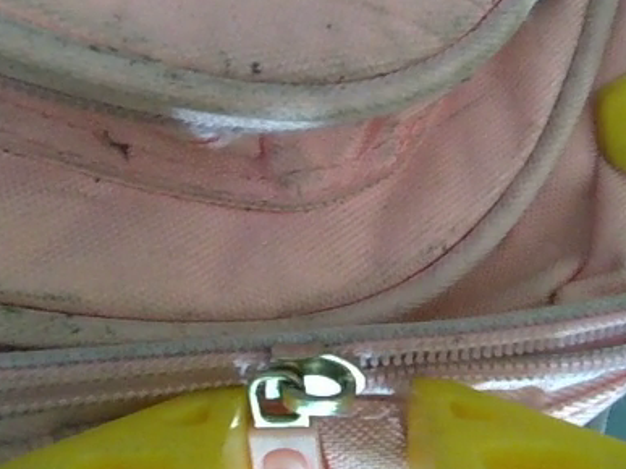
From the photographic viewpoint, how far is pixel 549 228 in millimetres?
108

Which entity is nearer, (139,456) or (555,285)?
(139,456)

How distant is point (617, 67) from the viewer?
0.370 feet

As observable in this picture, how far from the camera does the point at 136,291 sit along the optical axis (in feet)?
0.285

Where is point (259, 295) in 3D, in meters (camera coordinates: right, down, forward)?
(-0.007, 0.008, 0.088)

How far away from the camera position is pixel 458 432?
76 mm

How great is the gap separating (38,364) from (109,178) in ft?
0.084

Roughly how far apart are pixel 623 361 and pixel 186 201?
70 millimetres

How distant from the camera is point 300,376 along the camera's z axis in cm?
8.4

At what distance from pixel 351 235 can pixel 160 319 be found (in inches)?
1.17

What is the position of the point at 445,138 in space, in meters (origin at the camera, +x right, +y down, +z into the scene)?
(0.022, -0.016, 0.102)

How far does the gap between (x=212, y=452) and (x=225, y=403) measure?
12mm

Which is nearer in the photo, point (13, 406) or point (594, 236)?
point (13, 406)

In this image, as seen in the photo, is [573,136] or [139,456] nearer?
[139,456]

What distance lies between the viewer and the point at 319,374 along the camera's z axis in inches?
3.31

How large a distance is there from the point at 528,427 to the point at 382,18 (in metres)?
0.055

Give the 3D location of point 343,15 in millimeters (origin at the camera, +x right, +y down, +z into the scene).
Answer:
(4, -30, 83)

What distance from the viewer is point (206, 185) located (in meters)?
0.090

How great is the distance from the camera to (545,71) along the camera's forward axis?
4.10 inches

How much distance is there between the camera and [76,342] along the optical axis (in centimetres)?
8.4

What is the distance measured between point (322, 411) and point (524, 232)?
0.151ft
